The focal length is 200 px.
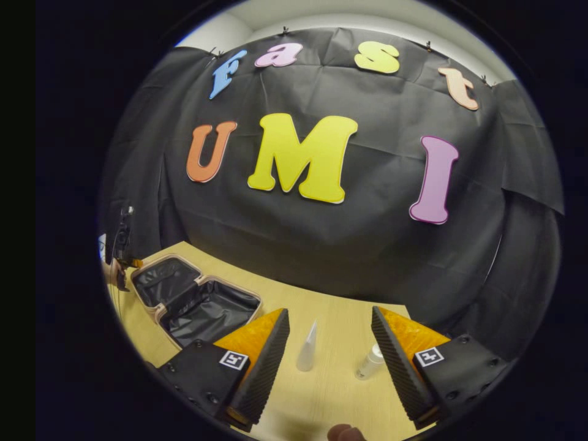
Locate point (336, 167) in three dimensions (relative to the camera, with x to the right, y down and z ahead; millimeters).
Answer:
(130, -194, 610)

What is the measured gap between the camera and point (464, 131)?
0.450 m

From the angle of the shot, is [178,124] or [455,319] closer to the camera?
[455,319]

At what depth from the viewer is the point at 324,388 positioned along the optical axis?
0.277 m

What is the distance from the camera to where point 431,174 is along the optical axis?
507mm

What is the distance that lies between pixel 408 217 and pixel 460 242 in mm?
248

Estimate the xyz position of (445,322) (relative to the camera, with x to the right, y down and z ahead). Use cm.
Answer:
(65.8, 50.5, 58.8)

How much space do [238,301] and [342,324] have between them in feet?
1.053

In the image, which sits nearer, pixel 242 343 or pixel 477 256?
pixel 242 343

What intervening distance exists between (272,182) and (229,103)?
471 mm

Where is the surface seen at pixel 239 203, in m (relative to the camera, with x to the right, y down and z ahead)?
(-0.207, -0.076, 0.747)

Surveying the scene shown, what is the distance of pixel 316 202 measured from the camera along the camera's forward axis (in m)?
0.651

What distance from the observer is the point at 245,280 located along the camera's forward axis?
0.710m

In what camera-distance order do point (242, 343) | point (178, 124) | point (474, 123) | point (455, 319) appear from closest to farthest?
1. point (242, 343)
2. point (474, 123)
3. point (455, 319)
4. point (178, 124)

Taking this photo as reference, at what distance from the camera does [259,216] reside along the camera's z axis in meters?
0.728

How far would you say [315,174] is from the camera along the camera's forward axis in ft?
2.089

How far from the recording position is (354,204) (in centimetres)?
60.3

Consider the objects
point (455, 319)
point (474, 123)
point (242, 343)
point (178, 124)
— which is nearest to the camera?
point (242, 343)

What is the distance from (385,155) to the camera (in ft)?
1.801

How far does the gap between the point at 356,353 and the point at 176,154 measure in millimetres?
1131

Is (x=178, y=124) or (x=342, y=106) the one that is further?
(x=178, y=124)

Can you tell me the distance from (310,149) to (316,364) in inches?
27.79

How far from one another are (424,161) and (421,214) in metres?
0.193
